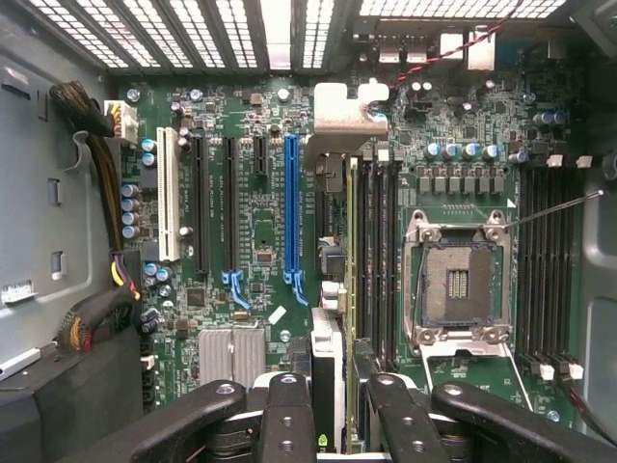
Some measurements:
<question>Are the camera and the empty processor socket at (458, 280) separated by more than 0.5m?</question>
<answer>no</answer>
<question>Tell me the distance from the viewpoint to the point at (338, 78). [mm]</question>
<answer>257mm from the camera.</answer>
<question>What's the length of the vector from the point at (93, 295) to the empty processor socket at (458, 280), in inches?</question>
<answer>About 9.0in, straight-line.</answer>
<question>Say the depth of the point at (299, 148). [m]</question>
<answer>I'd estimate 0.257m.</answer>
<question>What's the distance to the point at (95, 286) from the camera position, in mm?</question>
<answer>That's 236mm.</answer>
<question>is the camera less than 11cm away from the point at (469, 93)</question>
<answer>no</answer>
